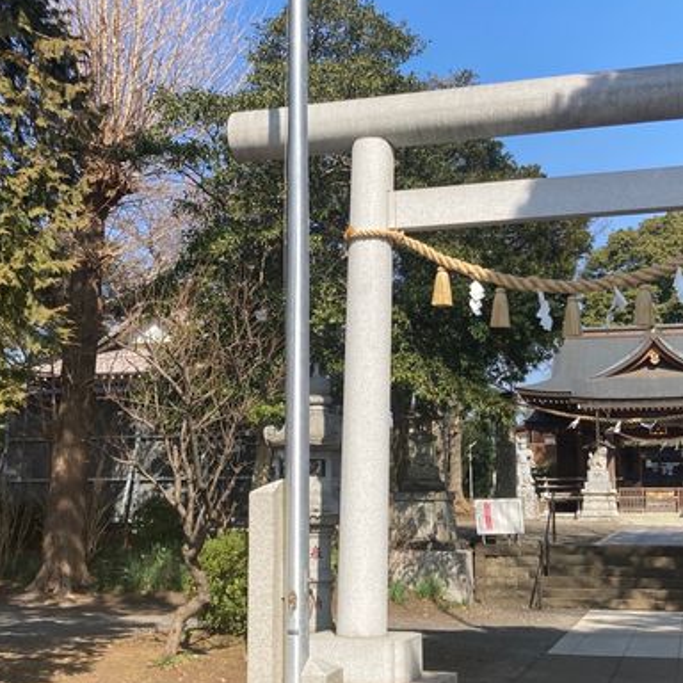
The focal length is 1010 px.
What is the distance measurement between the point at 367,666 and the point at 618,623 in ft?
23.5

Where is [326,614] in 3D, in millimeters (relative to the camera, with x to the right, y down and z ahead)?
(-142, 2554, 9423)

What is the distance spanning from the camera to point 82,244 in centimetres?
1443

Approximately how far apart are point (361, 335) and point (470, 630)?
6.16 meters

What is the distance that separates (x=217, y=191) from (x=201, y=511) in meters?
5.84

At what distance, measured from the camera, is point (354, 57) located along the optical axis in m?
15.1

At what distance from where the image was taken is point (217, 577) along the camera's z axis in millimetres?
10294

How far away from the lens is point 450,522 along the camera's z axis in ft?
52.7

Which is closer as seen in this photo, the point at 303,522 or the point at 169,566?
the point at 303,522

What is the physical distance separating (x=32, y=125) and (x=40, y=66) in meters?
0.58

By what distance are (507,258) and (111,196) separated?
5.85m

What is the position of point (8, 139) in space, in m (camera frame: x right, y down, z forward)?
(-2.59, -1.57, 7.83)

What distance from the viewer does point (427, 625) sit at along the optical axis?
13402mm

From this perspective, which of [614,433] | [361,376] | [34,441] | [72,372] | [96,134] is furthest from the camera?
[614,433]

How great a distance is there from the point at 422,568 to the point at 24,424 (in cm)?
1009

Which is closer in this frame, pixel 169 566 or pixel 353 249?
pixel 353 249

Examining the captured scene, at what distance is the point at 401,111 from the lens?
836cm

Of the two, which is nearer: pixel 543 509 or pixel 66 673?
pixel 66 673

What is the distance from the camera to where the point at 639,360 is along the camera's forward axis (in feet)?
91.6

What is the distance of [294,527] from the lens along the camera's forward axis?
6169mm

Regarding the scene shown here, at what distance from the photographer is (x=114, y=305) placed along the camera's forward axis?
679 inches

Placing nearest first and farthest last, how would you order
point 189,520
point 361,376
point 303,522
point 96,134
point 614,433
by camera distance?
point 303,522, point 361,376, point 189,520, point 96,134, point 614,433

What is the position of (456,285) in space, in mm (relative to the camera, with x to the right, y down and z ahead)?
(1597, -781, 14018)
